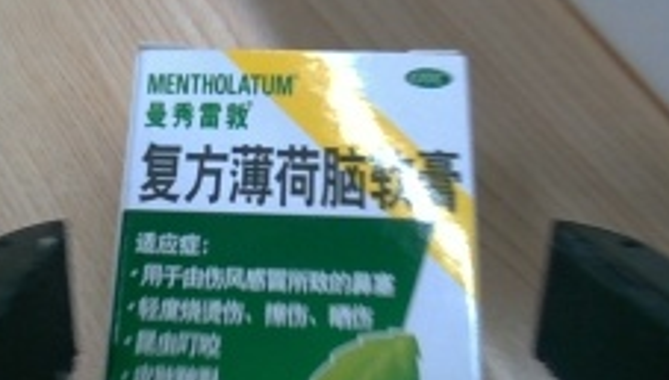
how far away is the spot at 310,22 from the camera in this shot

14.4 centimeters

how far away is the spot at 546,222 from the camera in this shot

13.4 centimeters

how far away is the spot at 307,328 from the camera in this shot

7.9 centimeters

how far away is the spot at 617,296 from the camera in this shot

7.8 centimeters

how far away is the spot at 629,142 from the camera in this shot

14.1 centimeters

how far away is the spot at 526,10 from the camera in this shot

14.9 centimeters

